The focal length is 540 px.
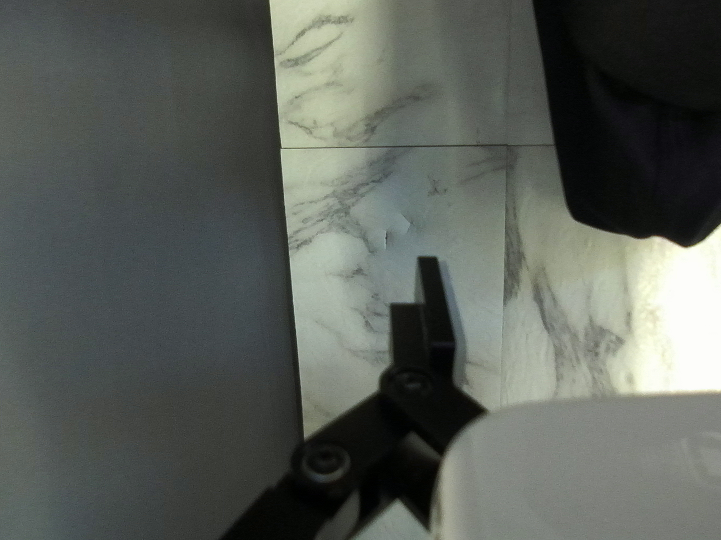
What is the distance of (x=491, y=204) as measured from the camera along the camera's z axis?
0.27 metres

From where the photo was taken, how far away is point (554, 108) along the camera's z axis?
0.20 metres

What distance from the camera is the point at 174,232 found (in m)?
0.32

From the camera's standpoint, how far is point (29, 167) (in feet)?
0.87

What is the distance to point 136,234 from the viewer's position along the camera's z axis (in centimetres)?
30.6

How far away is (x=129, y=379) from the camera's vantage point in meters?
0.32

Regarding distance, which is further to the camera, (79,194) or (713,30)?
(79,194)

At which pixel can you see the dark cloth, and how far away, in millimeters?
(670, 181), 169 millimeters

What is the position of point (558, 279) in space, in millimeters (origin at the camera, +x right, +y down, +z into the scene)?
(93, 5, 252)

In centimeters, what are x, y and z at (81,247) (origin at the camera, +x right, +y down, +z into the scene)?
(-14.5, -1.2, 28.6)

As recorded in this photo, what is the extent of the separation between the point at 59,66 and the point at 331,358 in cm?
22.5

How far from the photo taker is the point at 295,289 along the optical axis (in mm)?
371

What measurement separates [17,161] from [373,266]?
7.39 inches

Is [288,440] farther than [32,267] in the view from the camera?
Yes

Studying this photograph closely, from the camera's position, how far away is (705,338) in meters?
0.22

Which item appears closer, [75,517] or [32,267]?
[32,267]

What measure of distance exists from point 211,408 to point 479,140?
0.786 feet

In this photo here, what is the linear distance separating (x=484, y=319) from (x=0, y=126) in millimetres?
249
